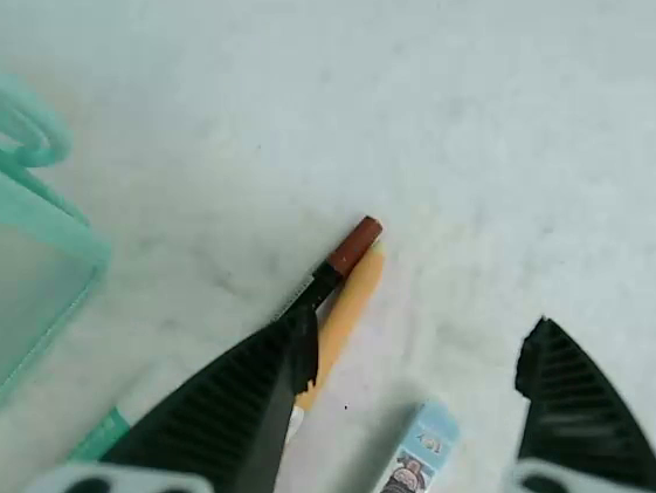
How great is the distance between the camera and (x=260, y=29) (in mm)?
250

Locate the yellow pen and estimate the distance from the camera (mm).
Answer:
(342, 314), 196 mm

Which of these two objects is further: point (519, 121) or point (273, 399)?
point (519, 121)

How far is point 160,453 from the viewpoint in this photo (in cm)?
8.5

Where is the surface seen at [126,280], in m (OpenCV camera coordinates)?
(-0.080, 0.014, 0.215)

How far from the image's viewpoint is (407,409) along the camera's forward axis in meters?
0.194

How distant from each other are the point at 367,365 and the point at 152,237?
0.335 ft

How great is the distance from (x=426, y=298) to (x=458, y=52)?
118 mm

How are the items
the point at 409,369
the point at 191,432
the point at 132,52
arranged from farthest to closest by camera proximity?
the point at 132,52, the point at 409,369, the point at 191,432

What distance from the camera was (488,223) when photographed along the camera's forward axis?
0.215 metres

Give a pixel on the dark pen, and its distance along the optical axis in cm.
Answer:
[338,255], 20.4 cm

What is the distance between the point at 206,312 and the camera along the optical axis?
0.209m

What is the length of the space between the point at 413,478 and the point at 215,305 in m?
0.097

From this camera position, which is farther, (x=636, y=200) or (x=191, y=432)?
(x=636, y=200)

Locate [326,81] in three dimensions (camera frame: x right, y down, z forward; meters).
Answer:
(0.000, -0.075, 0.240)

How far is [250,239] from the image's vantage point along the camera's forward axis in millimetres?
218

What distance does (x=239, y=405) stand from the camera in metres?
0.099

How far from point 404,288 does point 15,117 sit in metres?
0.181

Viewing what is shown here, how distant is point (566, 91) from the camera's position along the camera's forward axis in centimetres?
23.3

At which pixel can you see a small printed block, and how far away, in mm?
(412, 477), 173 mm
